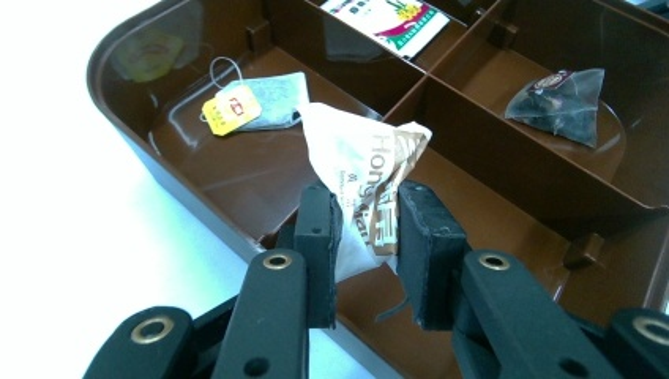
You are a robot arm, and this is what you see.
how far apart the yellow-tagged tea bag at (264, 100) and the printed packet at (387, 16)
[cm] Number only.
12.0
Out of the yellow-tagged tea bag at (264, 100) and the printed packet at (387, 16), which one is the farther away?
printed packet
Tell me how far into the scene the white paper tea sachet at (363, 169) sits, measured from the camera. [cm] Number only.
9.6
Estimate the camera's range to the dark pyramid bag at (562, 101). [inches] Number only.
8.3
